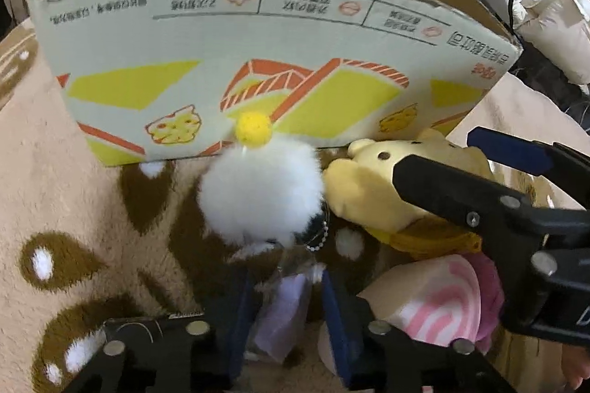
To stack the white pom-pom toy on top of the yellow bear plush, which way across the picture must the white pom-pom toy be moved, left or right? right
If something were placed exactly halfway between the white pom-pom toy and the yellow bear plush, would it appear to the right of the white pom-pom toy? yes
